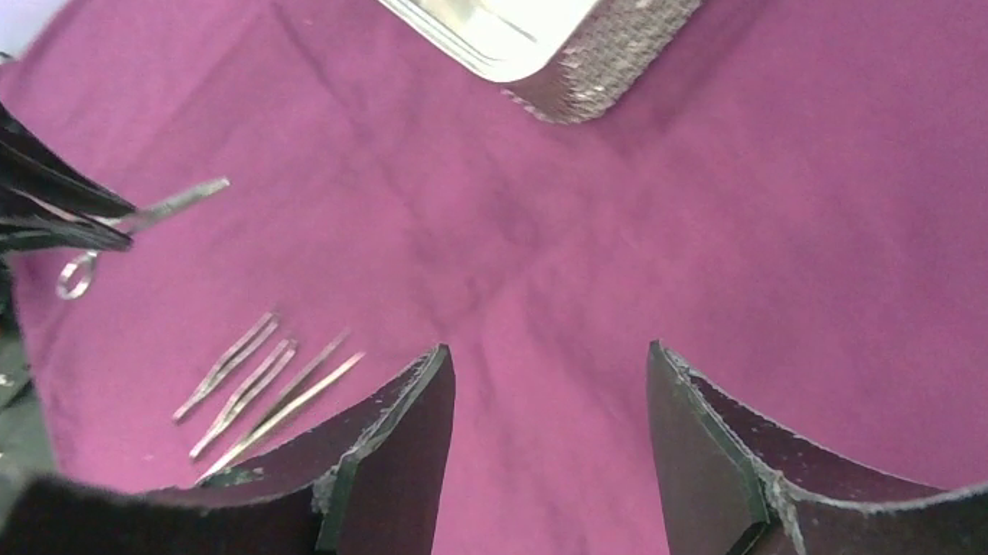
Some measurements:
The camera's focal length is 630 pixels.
Prompt: how much further does the gripper need to advance to be level with the slim metal forceps at (163, 208)
a. 33.5 inches
b. 3.3 inches
c. 7.1 inches
d. 15.4 inches
Response: c

Prompt: How far left or right of the fingertips is the slim metal forceps at (163, 208)?
a. right by 8.8 inches
b. left by 8.8 inches
Response: b

